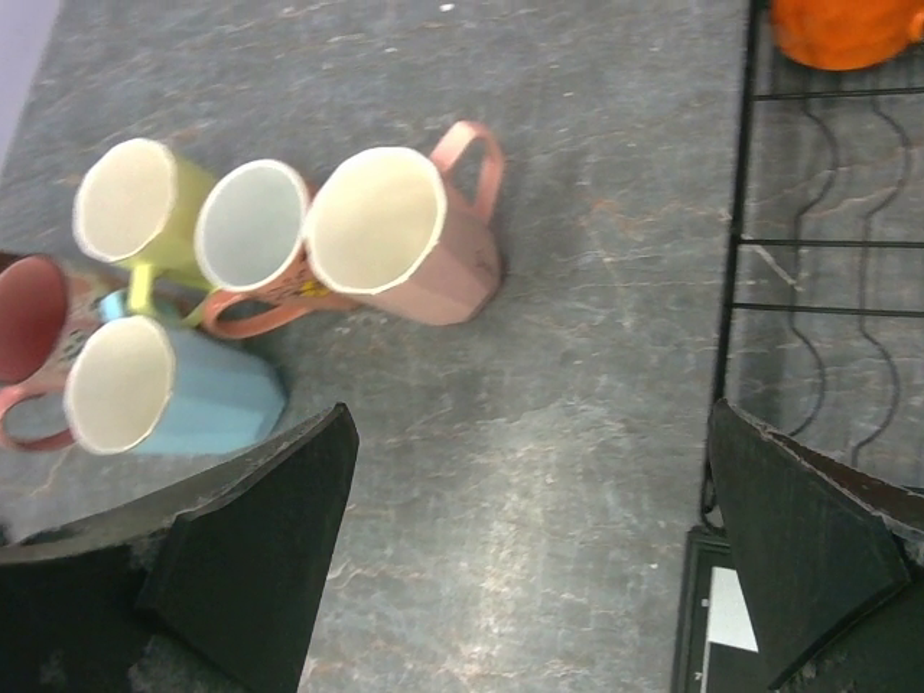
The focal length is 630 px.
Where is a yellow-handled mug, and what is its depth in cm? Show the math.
Location: (142, 191)
Opposite edges: (141, 313), (146, 138)
Apparent size = sqrt((146 - 141)**2 + (313 - 138)**2) = 175 px
Real size ~ 11.1 cm
Depth = focal length * real size / apparent size = 630 * 11.1 / 175 = 40.0 cm
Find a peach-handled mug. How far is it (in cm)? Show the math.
Location: (402, 249)
Opposite edges: (305, 219), (488, 224)
Apparent size = sqrt((488 - 305)**2 + (224 - 219)**2) = 183 px
Real size ~ 10.3 cm
Depth = focal length * real size / apparent size = 630 * 10.3 / 183 = 35.5 cm
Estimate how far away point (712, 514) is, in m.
0.350
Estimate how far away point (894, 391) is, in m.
0.330
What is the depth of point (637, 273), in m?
0.393
